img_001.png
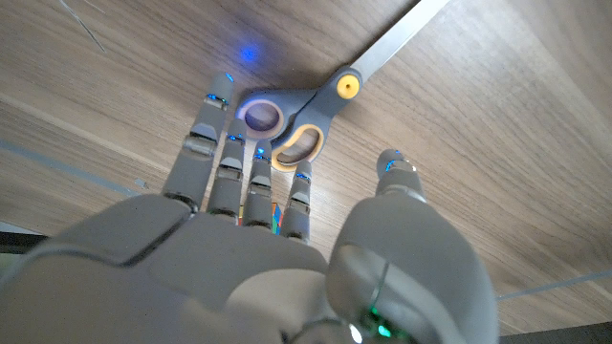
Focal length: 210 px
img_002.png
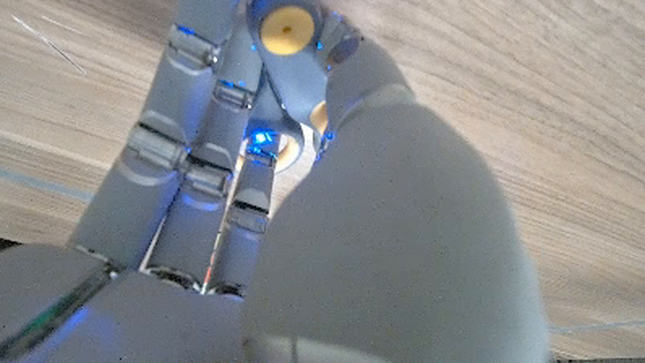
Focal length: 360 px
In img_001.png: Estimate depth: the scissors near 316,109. approximately 18.2 cm
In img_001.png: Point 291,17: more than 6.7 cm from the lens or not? yes
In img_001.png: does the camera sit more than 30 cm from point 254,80 no
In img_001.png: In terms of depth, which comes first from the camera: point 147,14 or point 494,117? point 147,14
